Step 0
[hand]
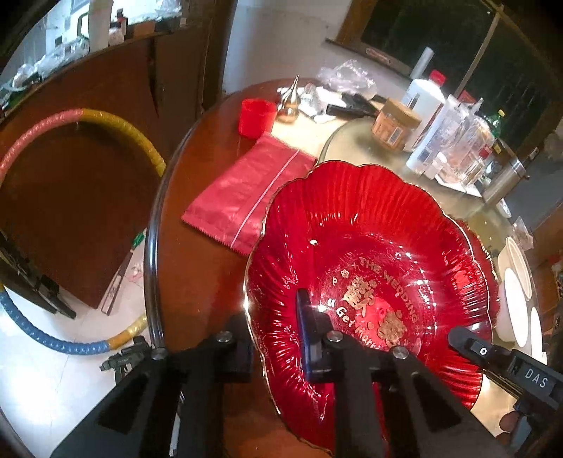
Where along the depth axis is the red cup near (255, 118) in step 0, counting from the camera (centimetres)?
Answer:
The red cup near (255, 118) in step 0 appears at a camera distance of 28.0 cm.
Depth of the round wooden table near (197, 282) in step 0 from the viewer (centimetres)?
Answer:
The camera's distance to the round wooden table near (197, 282) in step 0 comes out to 18.1 cm.
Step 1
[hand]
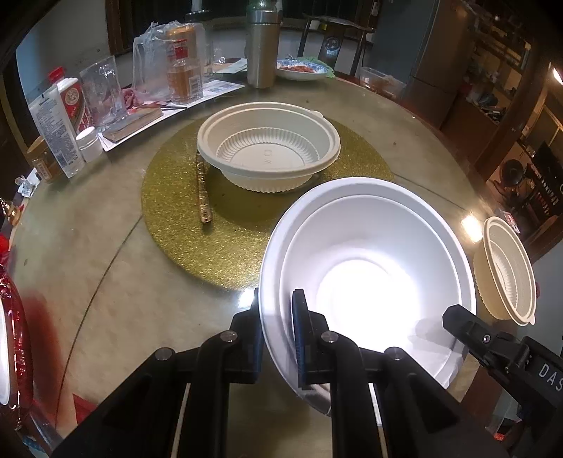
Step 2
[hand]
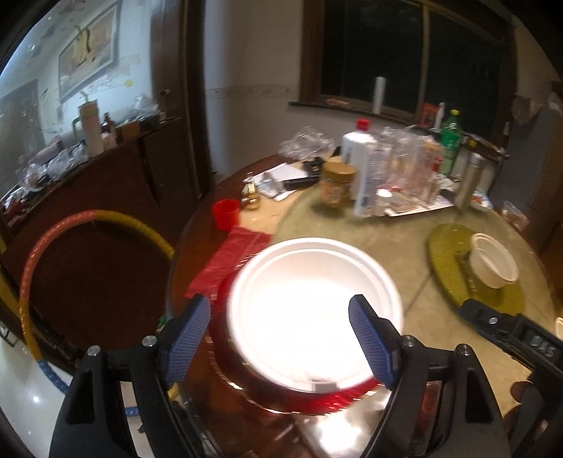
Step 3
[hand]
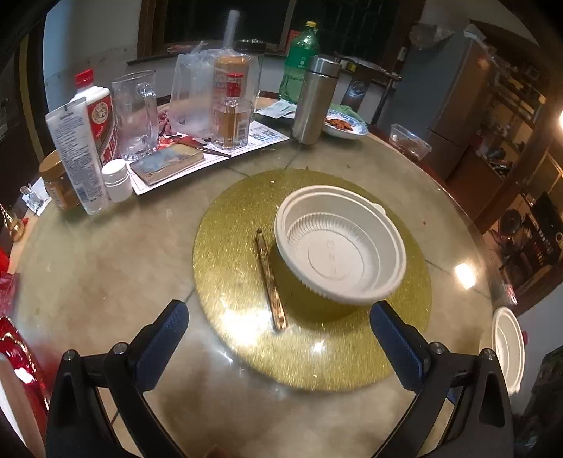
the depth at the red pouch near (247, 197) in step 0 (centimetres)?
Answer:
The red pouch near (247, 197) in step 0 sits 22.4 cm from the camera.
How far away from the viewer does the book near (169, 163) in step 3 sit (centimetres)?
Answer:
The book near (169, 163) in step 3 sits 27.8 cm from the camera.
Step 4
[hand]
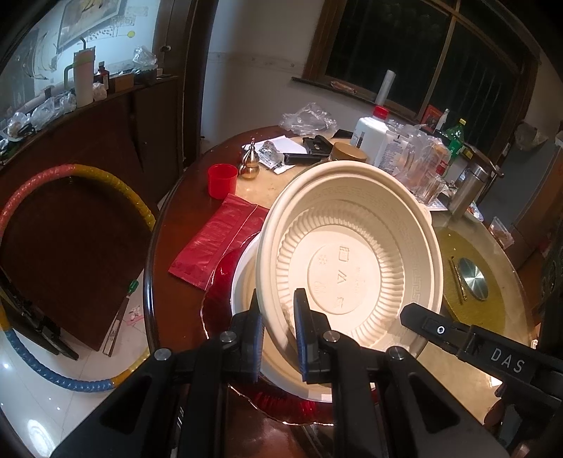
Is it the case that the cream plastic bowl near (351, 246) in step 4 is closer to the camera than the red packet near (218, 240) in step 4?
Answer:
yes
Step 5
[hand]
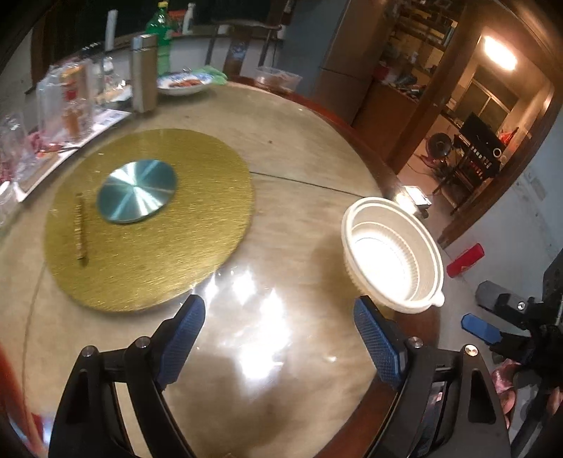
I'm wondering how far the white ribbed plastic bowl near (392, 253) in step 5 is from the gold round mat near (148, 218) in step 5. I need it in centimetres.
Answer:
Measured point to point, the gold round mat near (148, 218) in step 5 and the white ribbed plastic bowl near (392, 253) in step 5 are 32.0 cm apart.
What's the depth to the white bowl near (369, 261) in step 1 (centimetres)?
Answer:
The camera is separated from the white bowl near (369, 261) in step 1 by 16.2 cm.
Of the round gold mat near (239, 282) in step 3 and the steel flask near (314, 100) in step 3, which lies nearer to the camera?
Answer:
Looking at the round gold mat near (239, 282) in step 3 and the steel flask near (314, 100) in step 3, what sits nearer the lens is the round gold mat.
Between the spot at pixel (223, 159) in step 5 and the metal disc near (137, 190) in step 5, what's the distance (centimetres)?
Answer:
The spot at pixel (223, 159) in step 5 and the metal disc near (137, 190) in step 5 are 14.0 cm apart.
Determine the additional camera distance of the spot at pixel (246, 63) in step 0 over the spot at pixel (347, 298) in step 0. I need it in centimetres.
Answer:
The camera's distance to the spot at pixel (246, 63) in step 0 is greater than its distance to the spot at pixel (347, 298) in step 0 by 109.6 cm.
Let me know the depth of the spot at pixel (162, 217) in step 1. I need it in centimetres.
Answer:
From where the picture was taken, the spot at pixel (162, 217) in step 1 is about 20.1 cm away.
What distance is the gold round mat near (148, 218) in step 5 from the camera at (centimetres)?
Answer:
The camera sees the gold round mat near (148, 218) in step 5 at a depth of 22.6 cm.
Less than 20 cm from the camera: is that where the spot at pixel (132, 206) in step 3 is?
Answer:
no
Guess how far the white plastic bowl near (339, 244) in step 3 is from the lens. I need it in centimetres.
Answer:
The white plastic bowl near (339, 244) in step 3 lies at roughly 26.2 cm from the camera.
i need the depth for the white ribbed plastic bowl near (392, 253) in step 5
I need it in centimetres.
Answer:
From where the picture was taken, the white ribbed plastic bowl near (392, 253) in step 5 is about 27.1 cm away.
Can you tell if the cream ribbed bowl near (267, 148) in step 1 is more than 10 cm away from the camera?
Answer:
yes
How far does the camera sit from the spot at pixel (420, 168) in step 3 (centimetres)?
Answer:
Relative to the camera, the spot at pixel (420, 168) in step 3 sits at a depth of 57.5 cm.
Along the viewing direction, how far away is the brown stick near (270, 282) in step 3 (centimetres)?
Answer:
The scene depth at the brown stick near (270, 282) in step 3 is 21.2 cm.
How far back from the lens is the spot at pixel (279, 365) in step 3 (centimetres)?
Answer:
Looking through the camera, the spot at pixel (279, 365) in step 3 is about 17.4 cm away.
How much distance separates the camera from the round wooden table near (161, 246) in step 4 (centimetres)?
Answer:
By my estimate, the round wooden table near (161, 246) in step 4 is 28.0 cm from the camera.
